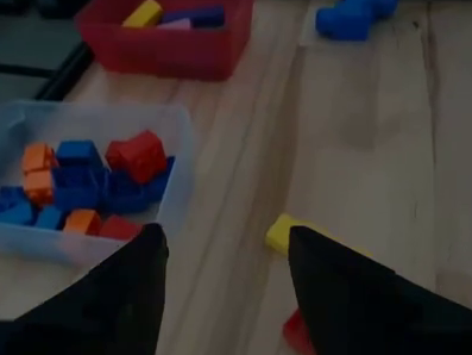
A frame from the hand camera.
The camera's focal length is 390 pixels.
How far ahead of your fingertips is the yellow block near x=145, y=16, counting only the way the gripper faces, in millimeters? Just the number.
419

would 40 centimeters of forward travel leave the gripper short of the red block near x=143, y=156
nope

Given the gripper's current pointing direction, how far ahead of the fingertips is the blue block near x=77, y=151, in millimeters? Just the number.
235

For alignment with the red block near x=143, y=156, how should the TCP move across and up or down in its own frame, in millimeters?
left: 54 and down: 32

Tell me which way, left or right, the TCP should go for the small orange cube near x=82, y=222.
left

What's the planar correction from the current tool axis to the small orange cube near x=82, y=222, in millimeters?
left: 99 and down: 76

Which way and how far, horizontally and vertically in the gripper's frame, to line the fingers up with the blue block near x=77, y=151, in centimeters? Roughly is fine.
left: 12 and down: 4

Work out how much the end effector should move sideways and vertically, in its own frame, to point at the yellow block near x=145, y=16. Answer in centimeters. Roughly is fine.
left: 8 and up: 8

